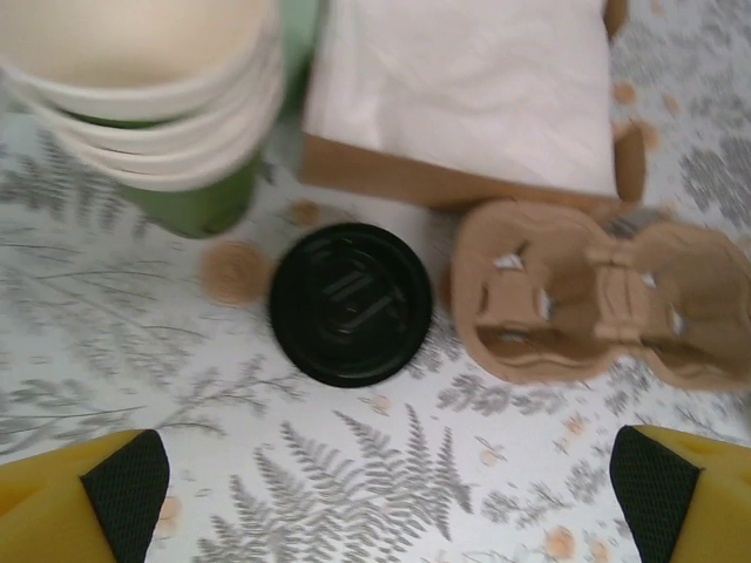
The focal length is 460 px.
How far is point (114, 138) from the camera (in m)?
0.137
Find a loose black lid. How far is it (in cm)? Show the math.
Position in the image: (350, 306)
Opposite edges: (268, 305), (432, 305)
Size in the image = 432 - 268 = 164 px
Real size: about 8.8 cm
Depth = focal length * real size / size in the image = 460 * 8.8 / 164 = 24.7 cm
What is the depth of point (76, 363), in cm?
24.1
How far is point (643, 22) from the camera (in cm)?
40.3
